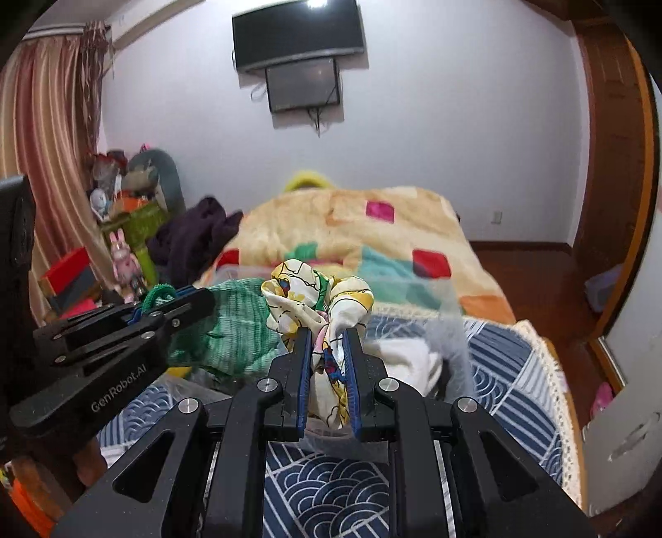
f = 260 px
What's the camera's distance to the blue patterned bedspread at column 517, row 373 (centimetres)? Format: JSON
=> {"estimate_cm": 18.1}
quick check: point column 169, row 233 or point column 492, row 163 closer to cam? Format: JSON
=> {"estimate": "point column 169, row 233"}
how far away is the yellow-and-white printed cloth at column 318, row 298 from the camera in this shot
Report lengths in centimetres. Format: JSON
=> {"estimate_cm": 13.4}
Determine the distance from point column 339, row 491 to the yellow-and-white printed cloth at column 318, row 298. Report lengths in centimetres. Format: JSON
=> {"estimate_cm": 14.5}
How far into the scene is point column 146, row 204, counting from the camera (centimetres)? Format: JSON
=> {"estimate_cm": 125.2}
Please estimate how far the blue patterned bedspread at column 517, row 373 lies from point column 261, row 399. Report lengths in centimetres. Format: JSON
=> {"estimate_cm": 24.0}
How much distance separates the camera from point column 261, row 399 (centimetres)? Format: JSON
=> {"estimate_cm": 7.0}
